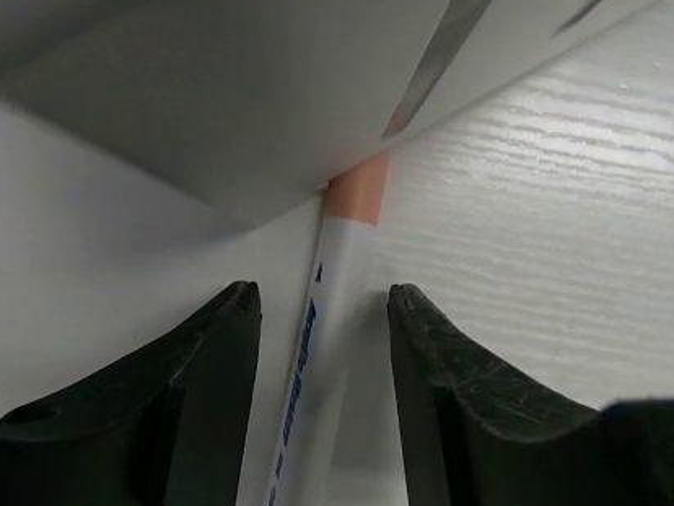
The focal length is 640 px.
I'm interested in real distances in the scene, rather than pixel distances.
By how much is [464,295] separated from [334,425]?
4.4cm

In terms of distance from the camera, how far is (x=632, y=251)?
0.157m

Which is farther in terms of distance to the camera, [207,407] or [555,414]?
[207,407]

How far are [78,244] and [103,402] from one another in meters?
0.082

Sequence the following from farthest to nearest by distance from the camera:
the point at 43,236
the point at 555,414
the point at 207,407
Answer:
the point at 43,236
the point at 207,407
the point at 555,414

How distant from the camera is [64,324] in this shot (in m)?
0.152

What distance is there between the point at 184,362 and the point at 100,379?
12mm

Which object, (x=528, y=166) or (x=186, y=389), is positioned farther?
(x=528, y=166)

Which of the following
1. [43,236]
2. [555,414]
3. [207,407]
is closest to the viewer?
[555,414]

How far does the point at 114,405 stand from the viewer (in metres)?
0.079

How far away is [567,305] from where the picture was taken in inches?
6.16

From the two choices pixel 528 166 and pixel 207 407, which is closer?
pixel 207 407

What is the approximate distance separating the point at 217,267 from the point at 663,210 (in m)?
0.112

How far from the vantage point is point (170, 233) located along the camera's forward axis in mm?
153

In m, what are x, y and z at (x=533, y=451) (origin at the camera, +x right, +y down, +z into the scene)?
(0.013, 0.013, 0.043)

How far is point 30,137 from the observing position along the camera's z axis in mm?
152

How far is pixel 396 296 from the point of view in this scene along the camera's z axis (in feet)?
0.426

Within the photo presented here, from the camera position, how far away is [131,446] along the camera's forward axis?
6.6 cm

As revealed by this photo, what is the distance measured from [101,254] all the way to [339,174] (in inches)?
2.36

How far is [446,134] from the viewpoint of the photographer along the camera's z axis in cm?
15.6

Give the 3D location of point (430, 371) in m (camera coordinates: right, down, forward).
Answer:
(0.013, 0.017, 0.091)

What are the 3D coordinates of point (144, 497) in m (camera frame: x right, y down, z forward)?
(-0.021, 0.026, 0.070)

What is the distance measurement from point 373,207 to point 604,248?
0.059 metres
